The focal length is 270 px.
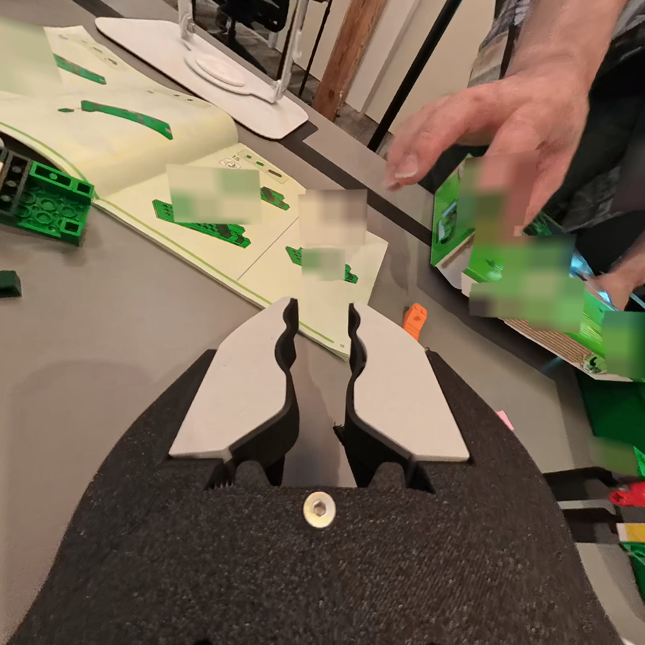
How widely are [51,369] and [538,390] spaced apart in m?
0.397

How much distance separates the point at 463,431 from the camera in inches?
2.65

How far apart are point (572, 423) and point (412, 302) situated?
214 millimetres

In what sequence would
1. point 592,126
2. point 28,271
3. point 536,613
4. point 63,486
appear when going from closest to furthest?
1. point 536,613
2. point 63,486
3. point 28,271
4. point 592,126

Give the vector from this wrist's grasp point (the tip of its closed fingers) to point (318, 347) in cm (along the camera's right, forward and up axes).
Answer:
(-0.3, 5.2, -2.8)

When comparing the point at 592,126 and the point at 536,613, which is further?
the point at 592,126

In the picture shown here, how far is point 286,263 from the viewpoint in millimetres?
224

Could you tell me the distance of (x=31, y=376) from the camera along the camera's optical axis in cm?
11.7

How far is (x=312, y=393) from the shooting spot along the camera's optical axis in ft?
0.567

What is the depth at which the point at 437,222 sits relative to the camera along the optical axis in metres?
0.393

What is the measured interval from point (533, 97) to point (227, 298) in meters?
0.231

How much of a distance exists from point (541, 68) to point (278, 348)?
0.810 feet

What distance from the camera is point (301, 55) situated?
118.97 inches

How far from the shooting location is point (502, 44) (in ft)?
1.699

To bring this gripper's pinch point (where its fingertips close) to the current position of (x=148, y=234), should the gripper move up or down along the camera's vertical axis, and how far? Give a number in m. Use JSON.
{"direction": "up", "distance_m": 0.049}

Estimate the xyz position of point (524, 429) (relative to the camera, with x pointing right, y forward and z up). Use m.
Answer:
(0.184, 0.246, -0.098)

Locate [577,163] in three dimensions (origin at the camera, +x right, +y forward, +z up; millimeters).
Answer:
(472, 500, 295)

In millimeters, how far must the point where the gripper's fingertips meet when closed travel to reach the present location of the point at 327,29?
3993

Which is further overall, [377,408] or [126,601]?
[377,408]

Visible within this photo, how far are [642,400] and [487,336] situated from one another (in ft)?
0.486

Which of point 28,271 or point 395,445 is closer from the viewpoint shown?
point 395,445

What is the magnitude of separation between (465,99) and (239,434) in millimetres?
219

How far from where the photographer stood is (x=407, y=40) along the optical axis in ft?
8.708

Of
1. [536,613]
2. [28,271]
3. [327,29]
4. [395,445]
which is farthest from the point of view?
[327,29]

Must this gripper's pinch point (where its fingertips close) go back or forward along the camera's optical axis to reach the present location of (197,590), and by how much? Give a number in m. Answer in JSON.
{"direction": "back", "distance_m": 0.103}

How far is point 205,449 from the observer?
0.063 m

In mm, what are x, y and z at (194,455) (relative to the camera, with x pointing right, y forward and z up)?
(-29, 62, -31)
